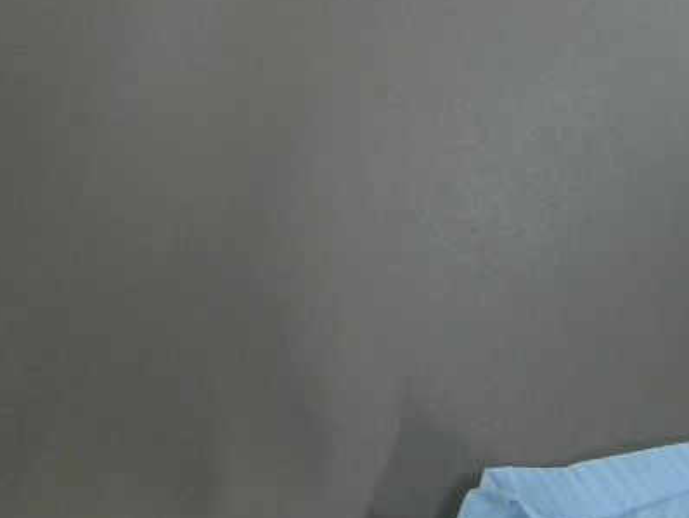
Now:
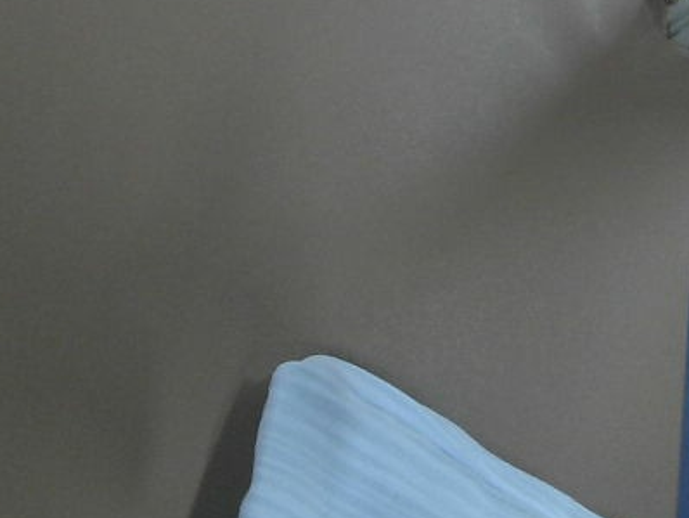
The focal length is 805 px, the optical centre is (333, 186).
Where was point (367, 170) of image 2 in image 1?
out of view
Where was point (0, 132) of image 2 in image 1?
[412, 161]
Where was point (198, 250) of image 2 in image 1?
[568, 277]
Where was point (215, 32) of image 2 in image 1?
[562, 79]
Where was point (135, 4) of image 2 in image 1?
[500, 51]
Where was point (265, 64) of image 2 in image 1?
[603, 111]
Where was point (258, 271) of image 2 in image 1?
[616, 300]
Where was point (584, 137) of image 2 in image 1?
out of view
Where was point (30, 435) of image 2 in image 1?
[459, 432]
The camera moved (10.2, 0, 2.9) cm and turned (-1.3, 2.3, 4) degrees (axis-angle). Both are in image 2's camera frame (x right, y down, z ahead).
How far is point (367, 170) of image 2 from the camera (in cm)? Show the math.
Match in image 1: out of view, so can't triangulate
Depth by eye ≈ 25.6 cm
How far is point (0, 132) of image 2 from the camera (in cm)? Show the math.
Match in image 1: (412, 161)
Lens distortion: small
Corrected for the turn = (412, 161) rotated by (1.3, -2.3, -4) degrees = (377, 139)
Disparity in x = 377 − 0 = 377 px
Pixels from centre = 377 − 333 = 44 px
Depth = (focal length × move right − pixels from centre × move ahead) / disparity = (805 × 10.2 − 44 × 2.9) / 377 = (8211 − 127.6) / 377 = 8083.4 / 377 = 21.4 cm
